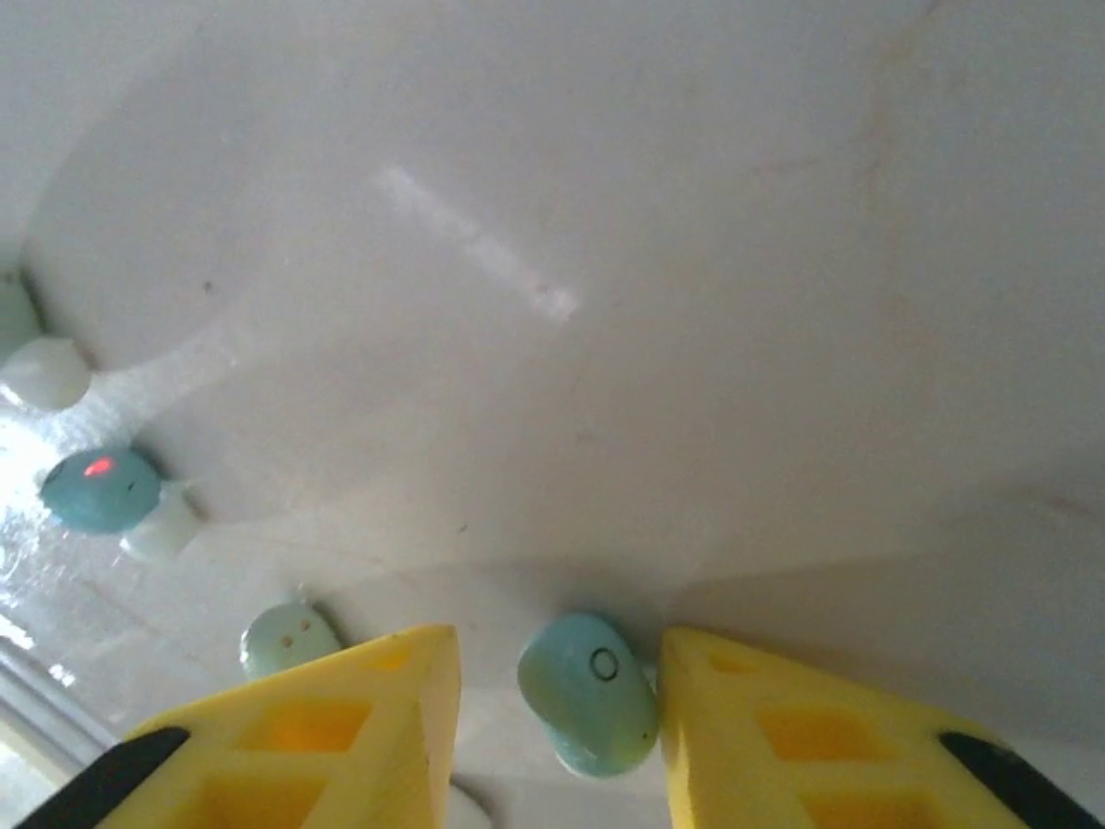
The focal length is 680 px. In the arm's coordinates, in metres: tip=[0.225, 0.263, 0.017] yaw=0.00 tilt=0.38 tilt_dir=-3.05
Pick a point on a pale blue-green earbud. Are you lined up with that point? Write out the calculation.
Pale blue-green earbud: pixel (584, 686)
Where the gripper would land: (558, 657)
Error right in the picture ~ 0.005 m
Error up in the picture ~ 0.002 m
Picture right, in the arm's axes = (cos(yaw), sin(yaw)) = (cos(0.00), sin(0.00)) = (1.000, 0.000)
Picture up, in the arm's axes = (-sin(yaw), cos(yaw)) = (0.000, 1.000)
Move = error right * picture right + error up * picture up = 0.005 * (1.000, 0.000) + 0.002 * (0.000, 1.000) = (0.005, 0.002) m
Goal = tip + move = (0.225, 0.263) + (0.005, 0.002) = (0.230, 0.265) m
Length of the move = sqrt(0.005**2 + 0.002**2) = 0.005 m
Lined up (within 0.02 m)? 0.005 < 0.02, so yes
